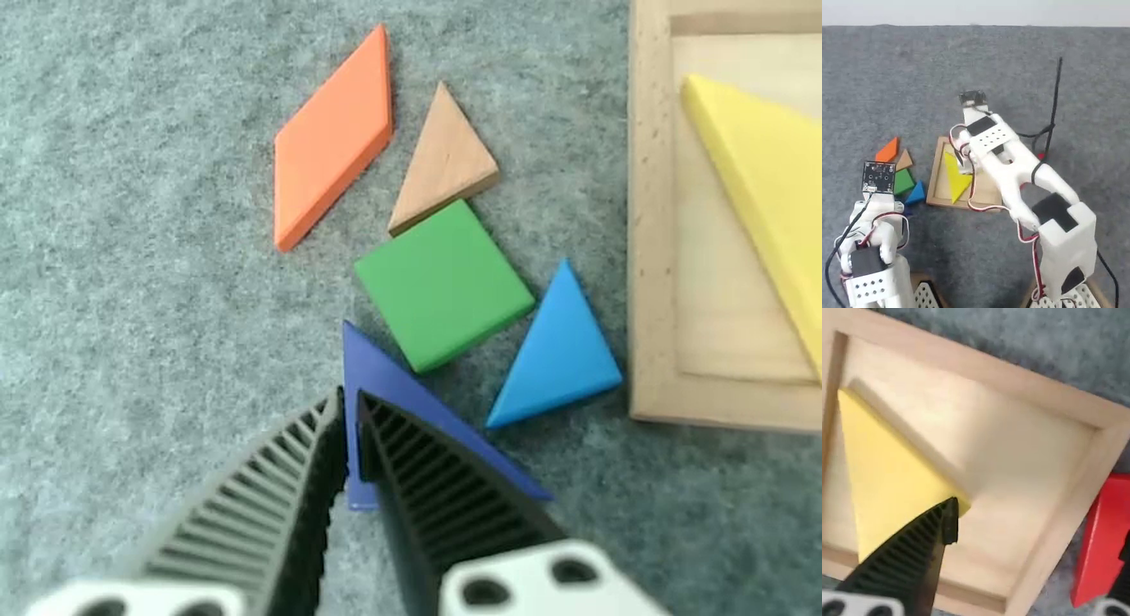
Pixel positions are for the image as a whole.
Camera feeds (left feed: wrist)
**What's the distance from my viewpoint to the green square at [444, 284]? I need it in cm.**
15cm

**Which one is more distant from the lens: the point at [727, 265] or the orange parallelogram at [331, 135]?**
the orange parallelogram at [331, 135]

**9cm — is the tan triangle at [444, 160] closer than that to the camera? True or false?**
false

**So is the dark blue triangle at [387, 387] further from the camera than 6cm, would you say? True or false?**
true

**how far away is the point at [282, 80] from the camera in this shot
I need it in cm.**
19cm

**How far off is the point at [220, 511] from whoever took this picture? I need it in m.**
0.09m

